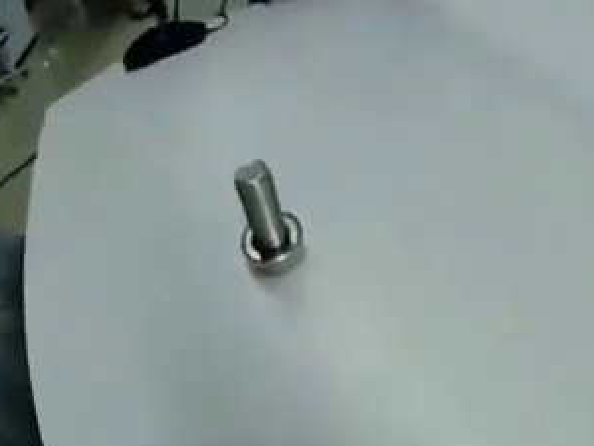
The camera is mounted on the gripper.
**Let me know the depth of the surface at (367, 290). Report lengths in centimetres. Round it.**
That's 23cm.

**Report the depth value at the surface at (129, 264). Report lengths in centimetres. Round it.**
28cm, roughly.

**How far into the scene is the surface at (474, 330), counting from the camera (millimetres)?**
200mm from the camera.

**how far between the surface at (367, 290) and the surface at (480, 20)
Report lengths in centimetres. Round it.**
40cm

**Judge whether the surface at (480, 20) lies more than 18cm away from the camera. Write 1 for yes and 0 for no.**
1

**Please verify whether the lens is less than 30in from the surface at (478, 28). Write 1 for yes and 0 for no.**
1

